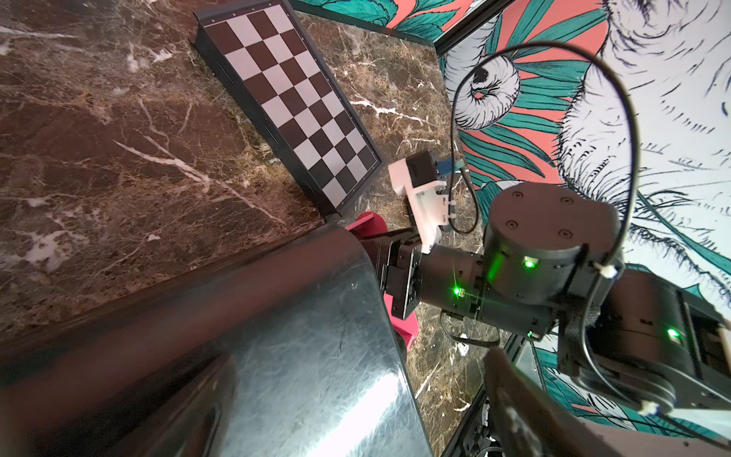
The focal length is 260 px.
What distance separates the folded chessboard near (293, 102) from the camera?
about 12.2 inches
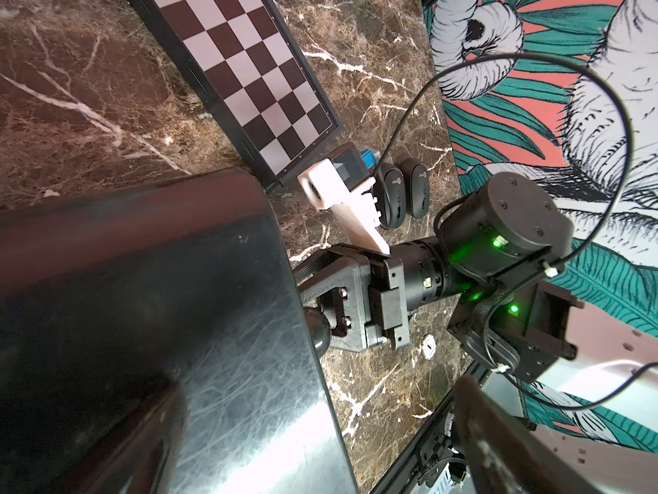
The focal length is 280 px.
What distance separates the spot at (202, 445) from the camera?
about 4.0 inches
